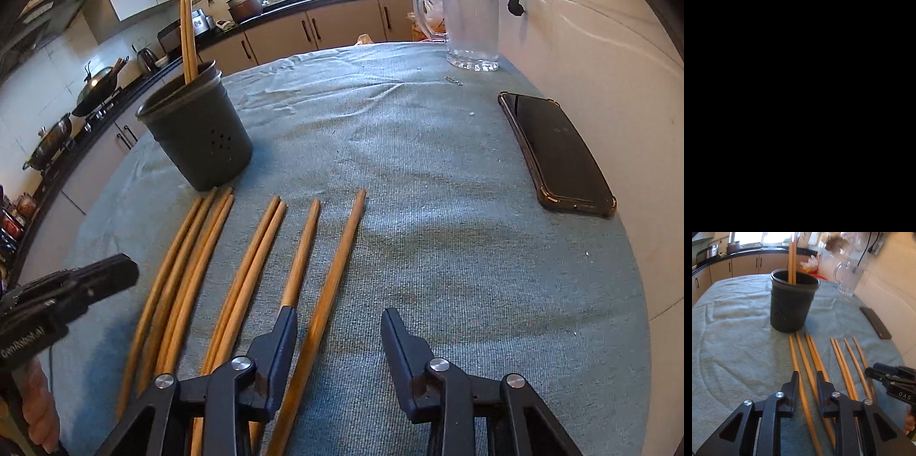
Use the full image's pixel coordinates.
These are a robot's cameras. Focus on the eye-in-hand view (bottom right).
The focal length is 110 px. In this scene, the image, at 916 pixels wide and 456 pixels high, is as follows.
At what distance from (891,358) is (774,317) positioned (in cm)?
32.7

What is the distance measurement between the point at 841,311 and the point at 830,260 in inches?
33.89

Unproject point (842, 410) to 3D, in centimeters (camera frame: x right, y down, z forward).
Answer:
(2.6, 4.5, 5.9)

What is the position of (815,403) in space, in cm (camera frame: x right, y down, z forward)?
(1.7, 8.6, 13.6)

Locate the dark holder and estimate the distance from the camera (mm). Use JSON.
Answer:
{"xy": [791, 301], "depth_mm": 149}

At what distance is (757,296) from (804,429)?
0.33m

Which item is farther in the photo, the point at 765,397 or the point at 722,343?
the point at 722,343

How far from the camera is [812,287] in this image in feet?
0.46

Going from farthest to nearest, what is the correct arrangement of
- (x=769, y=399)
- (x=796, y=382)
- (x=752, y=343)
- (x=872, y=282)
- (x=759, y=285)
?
(x=872, y=282) > (x=759, y=285) > (x=752, y=343) > (x=796, y=382) > (x=769, y=399)

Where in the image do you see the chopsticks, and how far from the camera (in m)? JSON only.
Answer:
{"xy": [845, 363], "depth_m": 0.187}

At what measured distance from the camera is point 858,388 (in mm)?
162

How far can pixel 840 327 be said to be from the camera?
0.25m

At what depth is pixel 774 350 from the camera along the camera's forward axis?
0.17 m

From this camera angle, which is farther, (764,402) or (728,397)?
(728,397)

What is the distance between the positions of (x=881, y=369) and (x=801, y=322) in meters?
0.19

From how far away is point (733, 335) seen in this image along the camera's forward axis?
0.568 feet

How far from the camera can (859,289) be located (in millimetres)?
544

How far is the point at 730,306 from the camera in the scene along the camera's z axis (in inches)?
8.60

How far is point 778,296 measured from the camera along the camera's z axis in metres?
0.15
